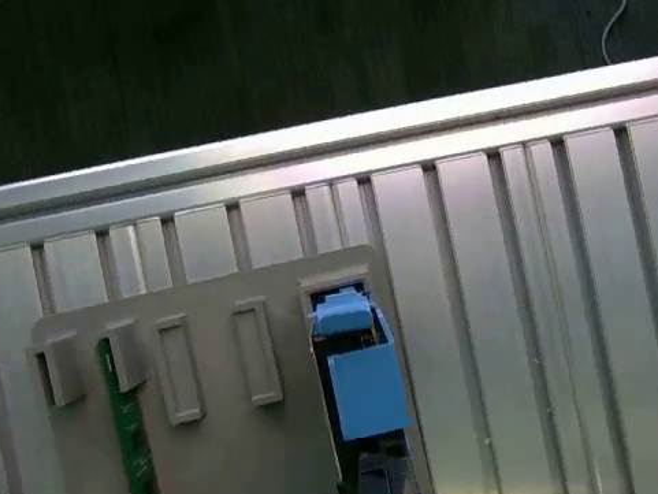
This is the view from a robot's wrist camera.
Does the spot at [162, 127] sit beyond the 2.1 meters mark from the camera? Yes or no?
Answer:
no
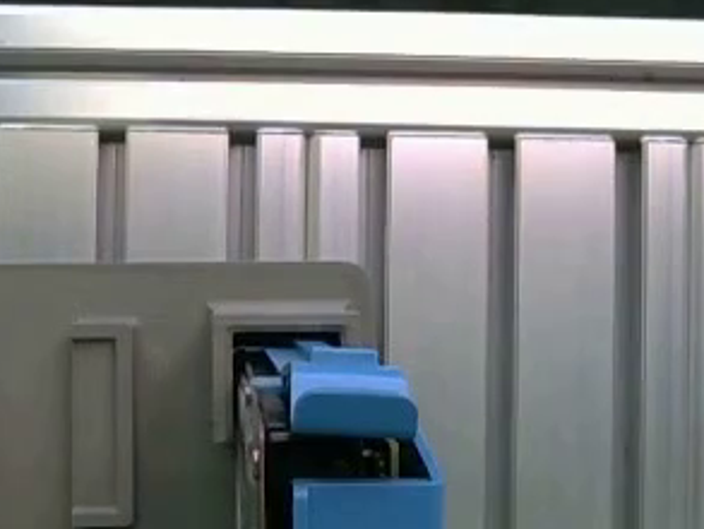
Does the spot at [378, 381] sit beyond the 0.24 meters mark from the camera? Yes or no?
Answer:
no
